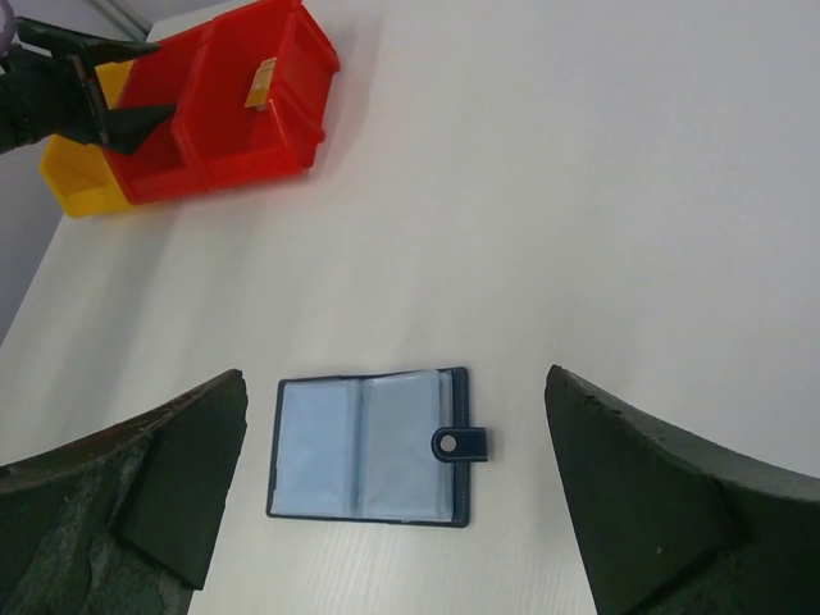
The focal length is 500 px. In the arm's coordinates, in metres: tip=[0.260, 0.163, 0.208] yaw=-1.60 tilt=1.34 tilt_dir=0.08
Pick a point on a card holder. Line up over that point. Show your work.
Card holder: at (356, 455)
Going straight down, the gripper lands at: (540, 466)
Gap right in the image ≈ -0.124 m
Gap up in the image ≈ 0.014 m
Image right, in the arm's axes = (cos(yaw), sin(yaw)) = (cos(-1.60), sin(-1.60)) = (-0.029, -1.000)
Image up, in the arm's axes = (-sin(yaw), cos(yaw)) = (1.000, -0.029)
Move = gap right × image right + gap up × image up = -0.124 × (-0.029, -1.000) + 0.014 × (1.000, -0.029) = (0.018, 0.124) m
New position = tip + move = (0.260, 0.163) + (0.018, 0.124) = (0.278, 0.287) m
Length of the move = √(0.018² + 0.124²) = 0.125 m
Lined up before the move (within 0.02 m)? 0.125 ≥ 0.02, so no
